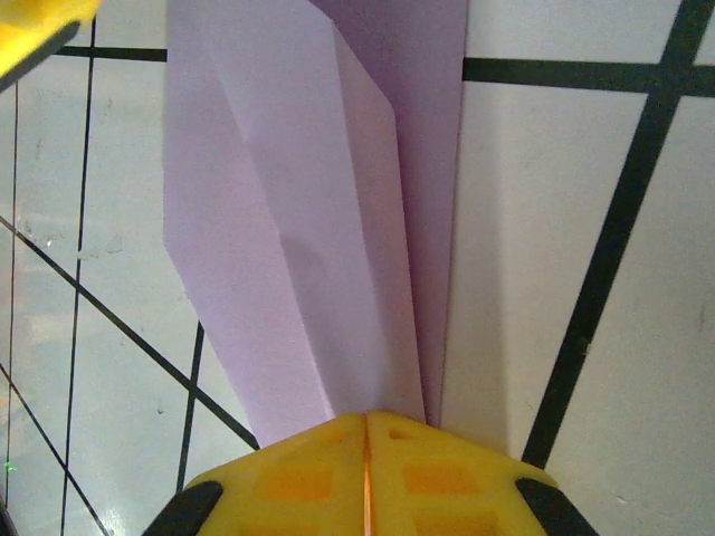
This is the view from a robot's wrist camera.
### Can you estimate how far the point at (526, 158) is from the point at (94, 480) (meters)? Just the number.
0.227

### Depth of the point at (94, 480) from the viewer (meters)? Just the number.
0.200

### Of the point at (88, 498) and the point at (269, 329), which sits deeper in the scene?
point at (88, 498)

